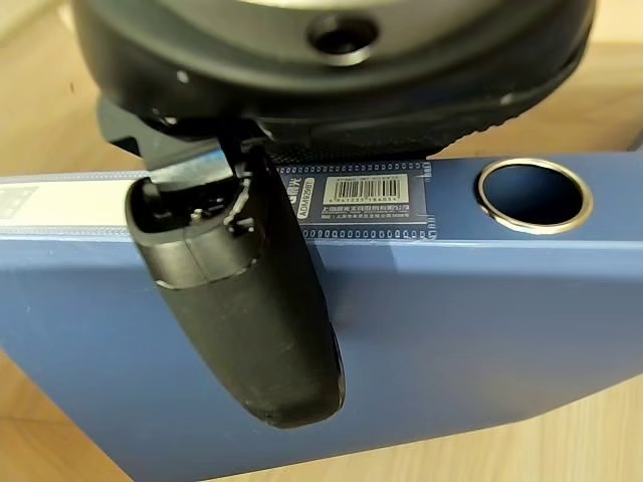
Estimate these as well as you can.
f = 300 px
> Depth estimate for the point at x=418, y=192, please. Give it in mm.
86 millimetres, roughly.
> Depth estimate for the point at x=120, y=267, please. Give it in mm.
94 millimetres, roughly.
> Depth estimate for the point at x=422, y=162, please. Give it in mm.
91 millimetres, roughly.
